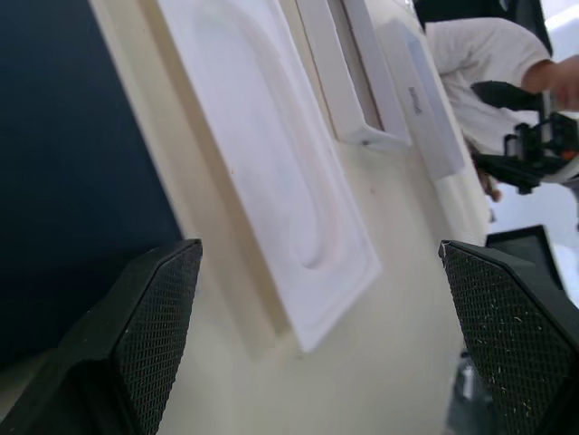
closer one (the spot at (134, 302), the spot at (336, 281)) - the spot at (134, 302)
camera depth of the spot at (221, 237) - 127mm
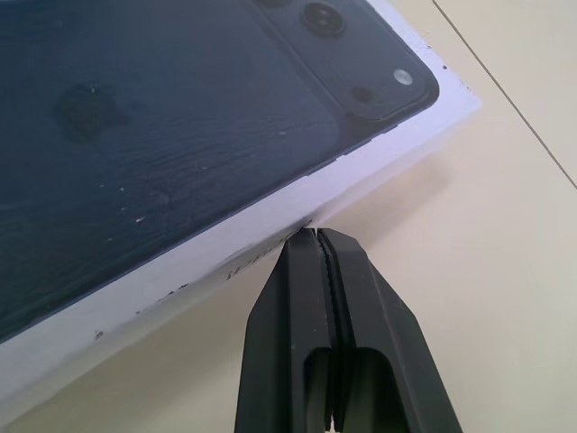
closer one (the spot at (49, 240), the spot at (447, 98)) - the spot at (49, 240)
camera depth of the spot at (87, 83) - 85mm
